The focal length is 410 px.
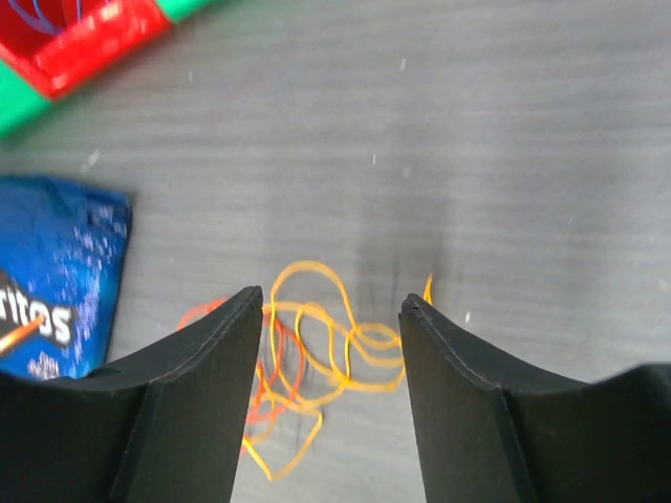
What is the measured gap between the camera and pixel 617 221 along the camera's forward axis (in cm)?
20.5

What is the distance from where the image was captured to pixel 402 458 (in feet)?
0.797

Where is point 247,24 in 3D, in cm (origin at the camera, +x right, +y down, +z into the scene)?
(-6.1, -15.5, 27.8)

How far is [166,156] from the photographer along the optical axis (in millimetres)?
302

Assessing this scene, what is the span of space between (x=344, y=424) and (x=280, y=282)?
0.098 meters

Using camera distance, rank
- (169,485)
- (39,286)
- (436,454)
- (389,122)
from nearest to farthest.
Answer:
(169,485)
(436,454)
(389,122)
(39,286)

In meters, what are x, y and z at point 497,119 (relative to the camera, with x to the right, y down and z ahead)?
(0.088, -0.072, 0.225)

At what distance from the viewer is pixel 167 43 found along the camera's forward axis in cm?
30.2

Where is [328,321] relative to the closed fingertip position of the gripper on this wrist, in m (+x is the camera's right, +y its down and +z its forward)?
(-0.003, 0.026, 0.109)

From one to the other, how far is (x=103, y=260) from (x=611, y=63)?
0.341 meters

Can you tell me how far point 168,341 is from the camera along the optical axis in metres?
0.095

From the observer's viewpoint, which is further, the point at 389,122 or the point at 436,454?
the point at 389,122

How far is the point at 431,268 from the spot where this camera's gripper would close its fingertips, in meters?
0.105

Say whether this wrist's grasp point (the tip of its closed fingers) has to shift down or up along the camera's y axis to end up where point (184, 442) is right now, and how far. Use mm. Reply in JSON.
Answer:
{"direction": "down", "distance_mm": 18}

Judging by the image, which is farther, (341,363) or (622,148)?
(341,363)

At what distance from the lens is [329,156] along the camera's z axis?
258 mm

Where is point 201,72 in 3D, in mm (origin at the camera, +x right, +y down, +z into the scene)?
(-97, -127, 291)

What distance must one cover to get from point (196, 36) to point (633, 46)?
270mm

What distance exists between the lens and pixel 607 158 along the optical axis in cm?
20.7

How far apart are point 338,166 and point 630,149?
0.156 m

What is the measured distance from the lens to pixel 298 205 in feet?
0.870

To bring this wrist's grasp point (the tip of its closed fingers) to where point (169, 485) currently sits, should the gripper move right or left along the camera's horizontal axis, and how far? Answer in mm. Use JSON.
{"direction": "left", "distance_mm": 28}

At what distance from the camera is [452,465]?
8.4 centimetres

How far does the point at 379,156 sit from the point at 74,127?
259 millimetres

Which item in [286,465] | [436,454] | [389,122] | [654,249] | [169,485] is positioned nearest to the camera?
[169,485]

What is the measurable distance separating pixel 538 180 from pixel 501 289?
62 mm

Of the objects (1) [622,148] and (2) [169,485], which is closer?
(2) [169,485]
